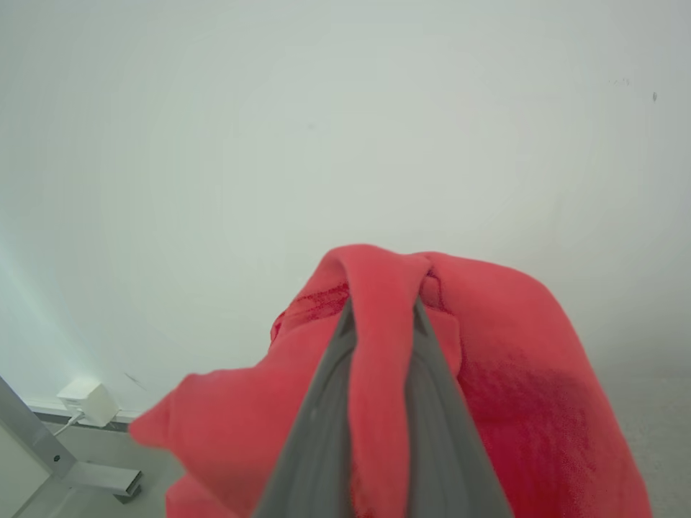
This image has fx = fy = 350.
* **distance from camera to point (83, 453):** 30.7 inches
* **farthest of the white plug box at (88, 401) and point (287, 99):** The white plug box at (88, 401)
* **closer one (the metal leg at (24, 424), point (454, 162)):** Point (454, 162)
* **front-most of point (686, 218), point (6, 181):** Point (686, 218)
